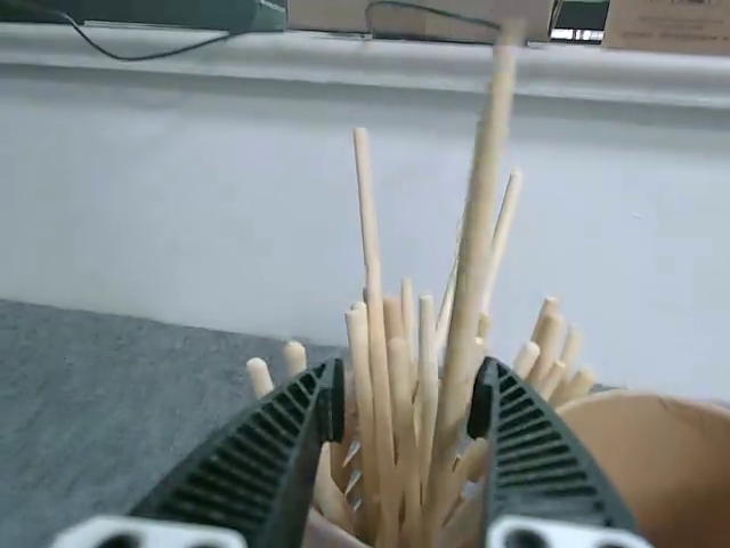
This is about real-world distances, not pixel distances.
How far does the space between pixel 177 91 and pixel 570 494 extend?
0.521m

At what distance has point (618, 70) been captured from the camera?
412mm

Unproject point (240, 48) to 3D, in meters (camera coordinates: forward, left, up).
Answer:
(0.455, 0.123, 0.199)

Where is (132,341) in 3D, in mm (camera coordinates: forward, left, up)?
(520, 248, -68)

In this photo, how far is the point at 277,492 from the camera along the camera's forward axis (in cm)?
8.6

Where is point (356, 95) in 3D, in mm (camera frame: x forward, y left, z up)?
(475, 21, 165)

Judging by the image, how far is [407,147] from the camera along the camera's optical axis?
1.592 feet

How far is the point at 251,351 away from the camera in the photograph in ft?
1.700

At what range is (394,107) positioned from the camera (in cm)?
47.3

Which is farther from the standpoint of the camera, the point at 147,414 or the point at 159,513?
the point at 147,414

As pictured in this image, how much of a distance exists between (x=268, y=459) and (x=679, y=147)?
1.541 ft

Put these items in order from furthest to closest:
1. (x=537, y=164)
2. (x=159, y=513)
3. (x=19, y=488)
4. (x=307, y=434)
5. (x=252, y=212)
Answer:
(x=252, y=212), (x=537, y=164), (x=19, y=488), (x=307, y=434), (x=159, y=513)

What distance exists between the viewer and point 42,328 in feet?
1.745

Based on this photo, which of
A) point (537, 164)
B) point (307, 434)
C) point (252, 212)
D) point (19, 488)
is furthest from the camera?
point (252, 212)

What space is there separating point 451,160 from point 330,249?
0.155 metres

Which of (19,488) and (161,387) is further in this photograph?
(161,387)

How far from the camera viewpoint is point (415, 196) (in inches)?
19.80

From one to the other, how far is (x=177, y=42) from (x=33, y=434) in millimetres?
345

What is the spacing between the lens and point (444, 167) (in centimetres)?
48.7

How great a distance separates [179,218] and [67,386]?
0.199 metres

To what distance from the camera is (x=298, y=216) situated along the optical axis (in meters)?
0.532

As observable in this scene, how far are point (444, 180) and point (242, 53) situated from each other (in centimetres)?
21.5

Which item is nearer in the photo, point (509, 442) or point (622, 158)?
point (509, 442)
